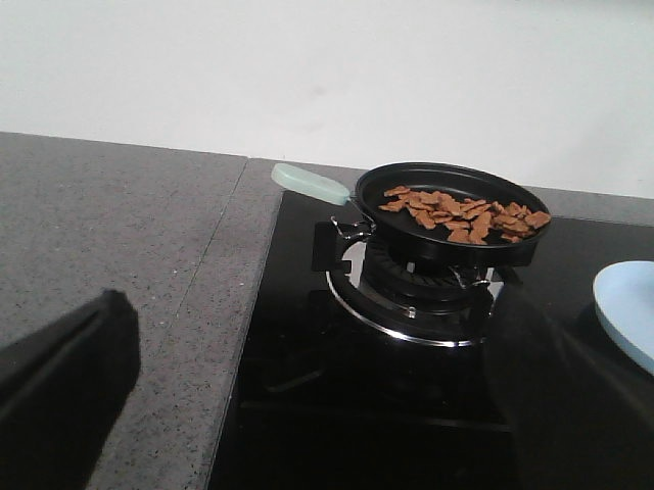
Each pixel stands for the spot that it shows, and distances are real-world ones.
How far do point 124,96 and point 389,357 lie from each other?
1.670 ft

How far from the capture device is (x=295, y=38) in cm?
63.0

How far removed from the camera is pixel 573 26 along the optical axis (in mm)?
615

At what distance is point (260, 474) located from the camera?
0.290 meters

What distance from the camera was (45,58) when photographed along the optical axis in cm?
64.8

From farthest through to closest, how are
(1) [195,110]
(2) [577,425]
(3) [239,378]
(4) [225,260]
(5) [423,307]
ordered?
(1) [195,110]
(4) [225,260]
(5) [423,307]
(3) [239,378]
(2) [577,425]

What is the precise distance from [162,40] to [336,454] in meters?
0.539

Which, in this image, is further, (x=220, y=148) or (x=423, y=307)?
(x=220, y=148)

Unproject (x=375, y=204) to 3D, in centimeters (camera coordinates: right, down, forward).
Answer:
(4.4, -1.7, 46.7)

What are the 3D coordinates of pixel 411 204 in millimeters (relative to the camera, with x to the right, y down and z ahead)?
(76, -16, 457)

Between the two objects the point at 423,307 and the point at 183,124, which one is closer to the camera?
the point at 423,307

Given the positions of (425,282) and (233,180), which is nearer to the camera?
(425,282)

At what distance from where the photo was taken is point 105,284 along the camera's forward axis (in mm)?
432

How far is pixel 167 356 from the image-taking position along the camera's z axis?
0.367 m

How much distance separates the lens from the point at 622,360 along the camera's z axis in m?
0.405

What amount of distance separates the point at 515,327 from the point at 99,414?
0.245 ft

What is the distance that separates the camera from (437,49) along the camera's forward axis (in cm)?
63.2

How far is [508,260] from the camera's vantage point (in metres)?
0.380

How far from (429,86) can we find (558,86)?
165mm

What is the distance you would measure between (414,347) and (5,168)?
52.3cm

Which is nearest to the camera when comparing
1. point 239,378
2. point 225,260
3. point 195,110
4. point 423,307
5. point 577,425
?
point 577,425

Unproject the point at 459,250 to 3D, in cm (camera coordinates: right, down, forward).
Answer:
(9.6, 2.1, 36.7)

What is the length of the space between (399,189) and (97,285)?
0.286 metres
